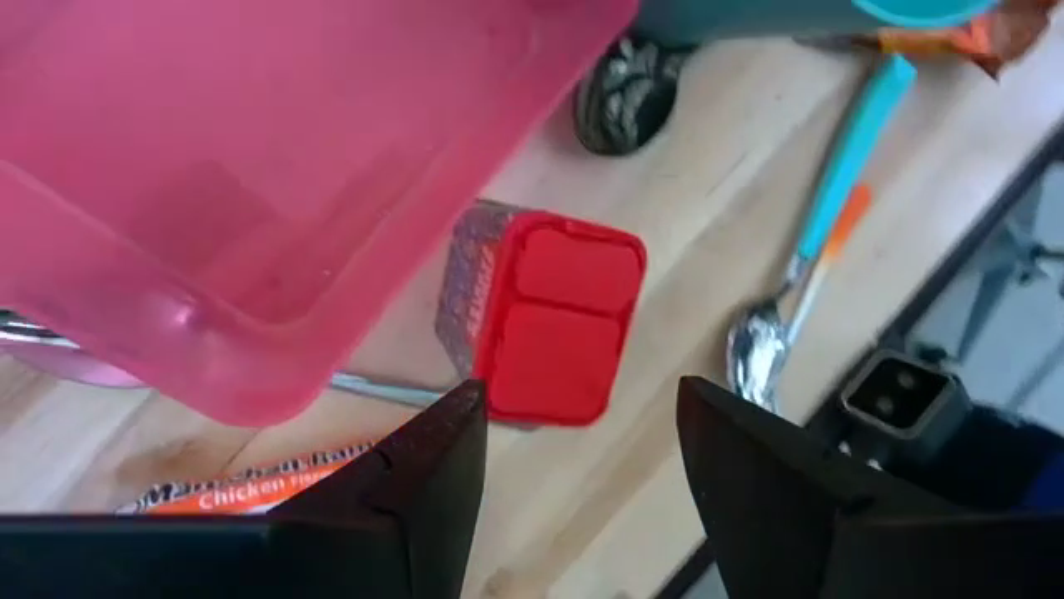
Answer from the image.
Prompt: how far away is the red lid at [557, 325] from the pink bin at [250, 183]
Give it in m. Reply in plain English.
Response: The vector from the pink bin at [250, 183] to the red lid at [557, 325] has a length of 0.129 metres.

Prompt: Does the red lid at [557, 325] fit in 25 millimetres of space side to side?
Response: Nope.

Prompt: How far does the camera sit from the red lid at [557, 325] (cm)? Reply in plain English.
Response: The red lid at [557, 325] lies at roughly 16.4 centimetres from the camera.

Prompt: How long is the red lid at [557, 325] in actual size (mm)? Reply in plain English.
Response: At full length, the red lid at [557, 325] measures close to 63 millimetres.

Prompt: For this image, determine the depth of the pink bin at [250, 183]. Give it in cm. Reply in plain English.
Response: Looking through the camera, the pink bin at [250, 183] is about 19.9 centimetres away.

